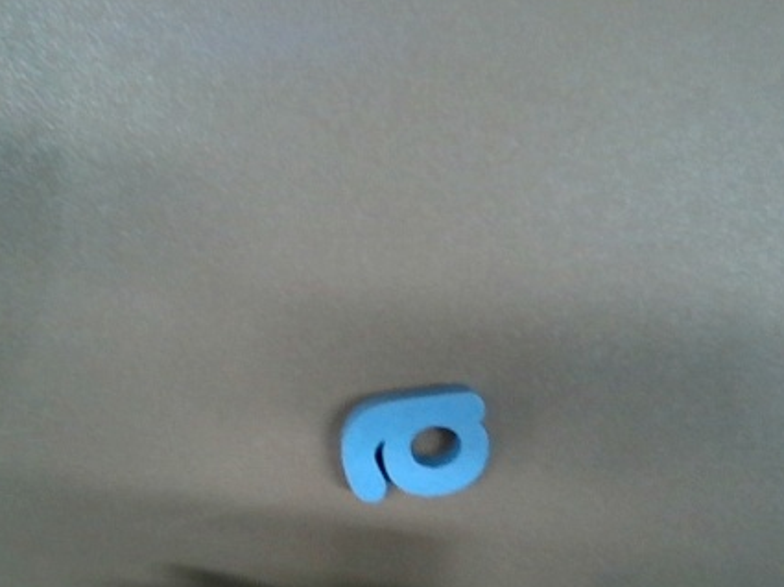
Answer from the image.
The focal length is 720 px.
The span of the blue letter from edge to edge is 3.3 cm.
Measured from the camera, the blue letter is 16.0 cm away.
